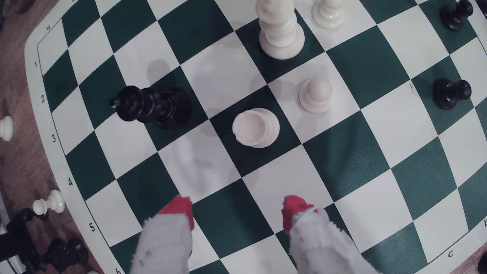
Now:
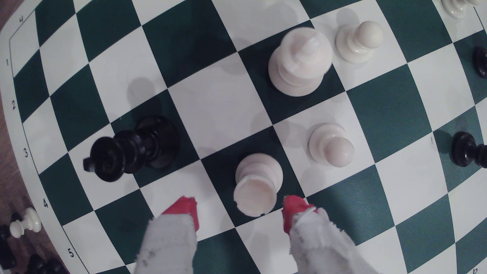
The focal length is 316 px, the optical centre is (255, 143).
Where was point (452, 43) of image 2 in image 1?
[417, 5]
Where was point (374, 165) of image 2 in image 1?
[359, 111]
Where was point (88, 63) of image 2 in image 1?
[113, 54]
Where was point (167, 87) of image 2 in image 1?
[179, 65]
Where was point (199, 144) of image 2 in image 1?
[208, 106]
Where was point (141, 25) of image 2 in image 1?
[157, 20]
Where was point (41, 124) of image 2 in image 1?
[70, 110]
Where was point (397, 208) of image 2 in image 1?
[389, 151]
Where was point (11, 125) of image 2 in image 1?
[40, 117]
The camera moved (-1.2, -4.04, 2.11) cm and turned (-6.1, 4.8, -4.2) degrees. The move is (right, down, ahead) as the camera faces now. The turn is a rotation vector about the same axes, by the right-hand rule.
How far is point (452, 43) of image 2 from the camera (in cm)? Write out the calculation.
Match in image 1: (417, 5)
Lens distortion: too large to triangulate
Depth ≈ 12.7 cm
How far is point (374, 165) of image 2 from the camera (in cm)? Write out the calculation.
Match in image 1: (359, 111)
Lens distortion: too large to triangulate
Depth ≈ 13.8 cm
